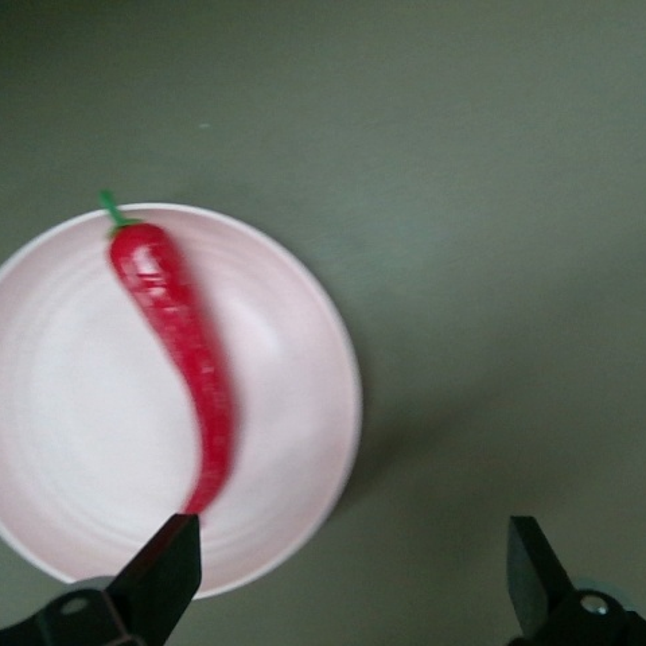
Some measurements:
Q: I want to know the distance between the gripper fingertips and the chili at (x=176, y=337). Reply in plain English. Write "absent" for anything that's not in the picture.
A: approx 0.135 meters
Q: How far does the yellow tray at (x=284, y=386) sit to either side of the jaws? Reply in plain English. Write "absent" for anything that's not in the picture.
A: absent
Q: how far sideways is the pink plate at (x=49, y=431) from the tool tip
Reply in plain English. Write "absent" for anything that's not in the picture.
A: Around 0.166 meters left.
